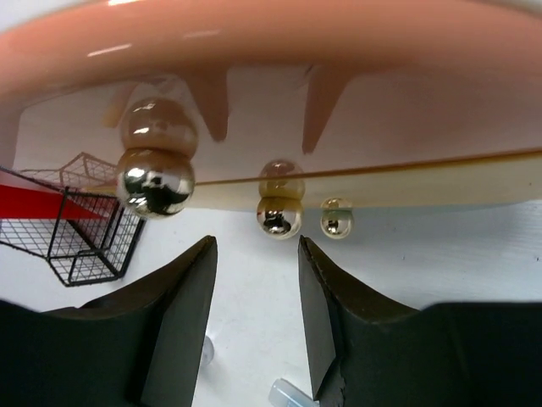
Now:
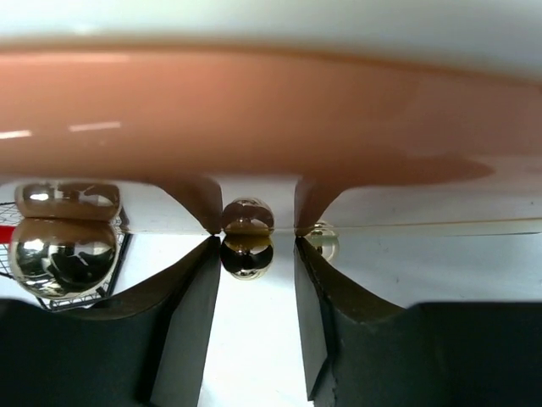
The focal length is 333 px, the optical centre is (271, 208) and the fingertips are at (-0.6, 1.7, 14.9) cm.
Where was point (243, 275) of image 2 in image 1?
[275, 233]
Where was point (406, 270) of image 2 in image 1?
[412, 249]
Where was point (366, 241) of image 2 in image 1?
[377, 222]
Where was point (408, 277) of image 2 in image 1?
[414, 255]
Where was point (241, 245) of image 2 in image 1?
[275, 206]
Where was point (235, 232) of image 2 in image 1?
[270, 194]
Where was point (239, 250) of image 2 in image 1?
[272, 211]
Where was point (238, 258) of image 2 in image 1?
[271, 217]
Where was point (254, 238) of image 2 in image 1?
[286, 200]
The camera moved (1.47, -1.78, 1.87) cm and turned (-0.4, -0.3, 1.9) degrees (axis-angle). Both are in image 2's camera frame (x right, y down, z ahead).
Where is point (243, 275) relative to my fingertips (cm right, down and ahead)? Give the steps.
Match in image 1: (275, 233)
Lens distortion: small
Without the rotation = (275, 233) rotated by (0.4, 0.3, -1.9) degrees = (278, 230)
Disparity in y = 230 - 275 = -45 px
Pixels from centre = 230 - 208 = 22 px
Depth = (focal length * move down - pixels from centre * move ahead) / disparity = (333 * (-1.78) - 22 * 1.87) / (-45) = (-592.74 - 41.14) / (-45) = -633.88 / (-45) = 14.1 cm
Right of the camera = (x - centre x) * depth / focal length = (243 - 271) * 14.1 / 333 = -1.2 cm
Down from the camera = (y - centre y) * depth / focal length = (275 - 208) * 14.1 / 333 = 2.8 cm
From the fingertips = (right, down, depth) - fingertips = (-1.2, 2.8, 14.1) - (-0.6, 1.7, 14.9) = (-0.6, 1.1, -0.8) cm
Would closing now pinch that exact spot? yes
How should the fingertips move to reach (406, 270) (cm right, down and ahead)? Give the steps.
Match in image 1: (412, 249)
Lens distortion: small
Without the rotation = (412, 249) rotated by (0.4, 0.3, -1.9) degrees = (415, 242)
Disparity in y = 242 - 270 = -28 px
Pixels from centre = 242 - 208 = 34 px
Depth = (focal length * move down - pixels from centre * move ahead) / disparity = (333 * (-1.78) - 34 * 1.87) / (-28) = (-592.74 - 63.58) / (-28) = -656.32 / (-28) = 23.4 cm
Right of the camera = (x - centre x) * depth / focal length = (406 - 271) * 23.4 / 333 = 9.5 cm
Down from the camera = (y - centre y) * depth / focal length = (270 - 208) * 23.4 / 333 = 4.4 cm
From the fingertips = (right, down, depth) - fingertips = (9.5, 4.4, 23.4) - (-0.6, 1.7, 14.9) = (10.1, 2.7, 8.5) cm
Would closing now pinch that exact spot? no
